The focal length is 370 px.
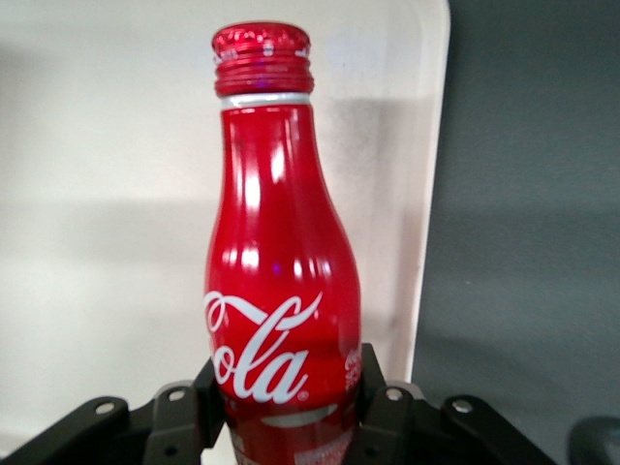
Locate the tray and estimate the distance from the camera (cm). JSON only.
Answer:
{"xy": [107, 194], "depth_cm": 19.0}

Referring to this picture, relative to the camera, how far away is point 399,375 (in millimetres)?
183

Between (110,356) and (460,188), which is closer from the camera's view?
(460,188)

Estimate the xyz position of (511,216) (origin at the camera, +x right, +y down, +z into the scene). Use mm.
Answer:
(88, -7, 166)

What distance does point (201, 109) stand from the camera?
0.177m

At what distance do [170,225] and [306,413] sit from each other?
120 mm

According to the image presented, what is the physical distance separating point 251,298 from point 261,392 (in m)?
0.029

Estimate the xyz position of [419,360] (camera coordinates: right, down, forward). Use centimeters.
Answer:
(5.1, 6.2, 18.1)

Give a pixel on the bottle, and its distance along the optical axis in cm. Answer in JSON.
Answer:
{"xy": [281, 291], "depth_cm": 9.8}

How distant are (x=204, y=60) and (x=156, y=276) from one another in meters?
0.109

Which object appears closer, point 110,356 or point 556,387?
point 556,387

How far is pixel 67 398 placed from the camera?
21.1 cm

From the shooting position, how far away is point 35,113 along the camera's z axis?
0.618 ft

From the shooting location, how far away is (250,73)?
0.093 m

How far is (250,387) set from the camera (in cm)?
10.6

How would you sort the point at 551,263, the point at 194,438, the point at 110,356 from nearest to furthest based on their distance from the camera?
the point at 194,438 < the point at 551,263 < the point at 110,356

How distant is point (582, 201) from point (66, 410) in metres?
0.289

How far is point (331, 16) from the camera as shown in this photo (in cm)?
16.4

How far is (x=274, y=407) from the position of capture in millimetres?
107
